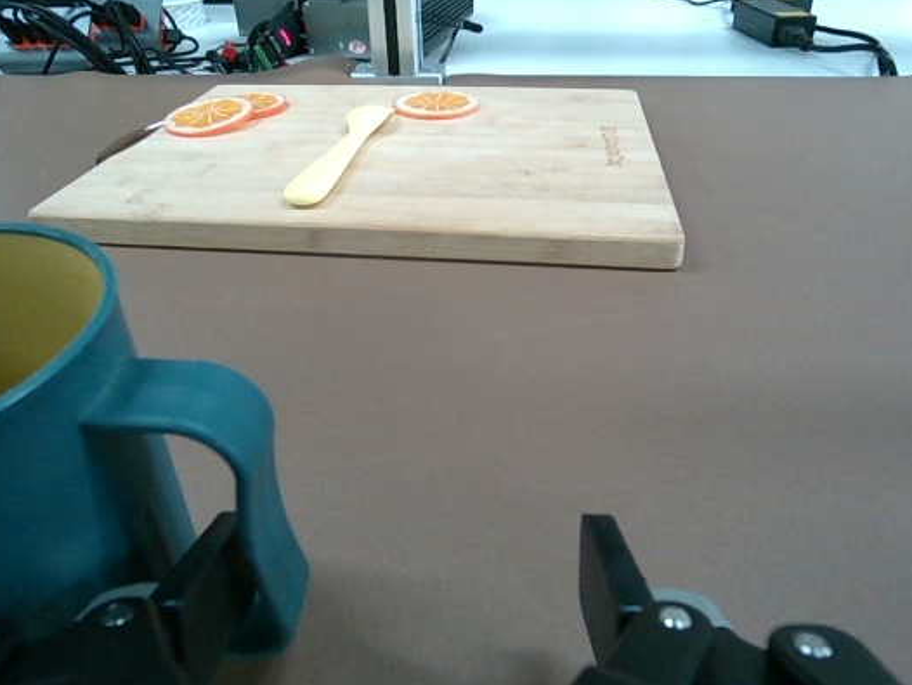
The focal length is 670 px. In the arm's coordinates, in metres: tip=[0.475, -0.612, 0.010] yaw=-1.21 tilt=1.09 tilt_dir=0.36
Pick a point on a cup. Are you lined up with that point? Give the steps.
Cup: at (42, 503)
Going straight down, the gripper lands at: (419, 607)
Gap right in the image ≈ -0.057 m
Gap up in the image ≈ -0.029 m (measured parallel to the ground, though from here the point appears above the landing spot)
Image right, in the arm's axes = (cos(yaw), sin(yaw)) = (cos(-1.21), sin(-1.21)) = (0.353, -0.936)
Image up, in the arm's axes = (-sin(yaw), cos(yaw)) = (0.936, 0.353)
Move = gap right * image right + gap up * image up = -0.057 * (0.353, -0.936) + (-0.029) * (0.936, 0.353) = (-0.047, 0.043) m
Target = tip + move = (0.475, -0.612) + (-0.047, 0.043) = (0.428, -0.569) m
Distance to move = sqrt((-0.047)^2 + 0.043^2) = 0.064 m
Lined up (within 0.02 m)? 0.064 >= 0.02, so no
